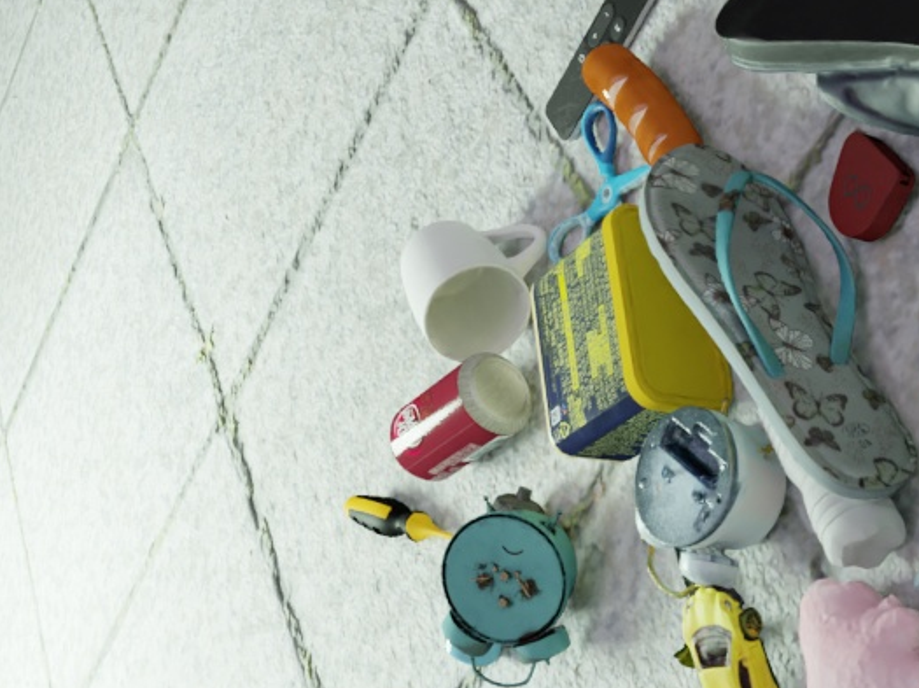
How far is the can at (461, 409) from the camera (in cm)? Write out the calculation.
Endpoints: (395, 459), (524, 377)
Real span ≈ 11.1 cm
Span in the image = sqrt((524 - 395)^2 + (459 - 377)^2) = 153 px
Focal length ≈ 1610 px
Distance = focal length * real span / span in the image = 1610 * 11.1 / 153 = 116.8 cm
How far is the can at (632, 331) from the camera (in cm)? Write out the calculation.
Endpoints: (611, 210), (727, 411)
Real span ≈ 14.7 cm
Span in the image = sqrt((727 - 611)^2 + (411 - 210)^2) = 232 px
Distance = focal length * real span / span in the image = 1610 * 14.7 / 232 = 102.0 cm
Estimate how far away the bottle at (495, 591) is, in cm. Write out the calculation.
Endpoints: (523, 488), (523, 663)
Real span ≈ 12.3 cm
Span in the image = 663 - 488 = 175 px
Distance = focal length * real span / span in the image = 1610 * 12.3 / 175 = 113.2 cm
